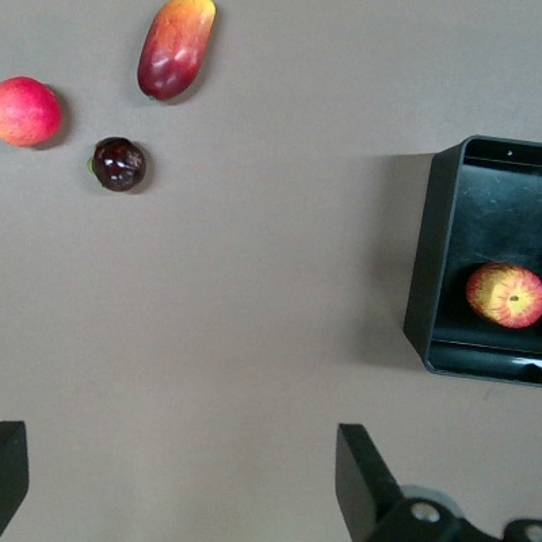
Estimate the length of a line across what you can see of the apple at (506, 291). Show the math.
Actual span ~ 6.7 cm
Opposite edges: (492, 321), (520, 266)
Apparent span = sqrt((520 - 492)**2 + (321 - 266)**2) = 62 px
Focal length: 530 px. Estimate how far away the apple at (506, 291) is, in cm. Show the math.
Distance = focal length * actual span / apparent span = 530 * 6.7 / 62 = 57.3 cm
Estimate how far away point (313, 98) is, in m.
0.606
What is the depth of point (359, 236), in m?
0.623
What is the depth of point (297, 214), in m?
0.623
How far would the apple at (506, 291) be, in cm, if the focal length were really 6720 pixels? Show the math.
Distance = focal length * actual span / apparent span = 6720 * 6.7 / 62 = 726.2 cm
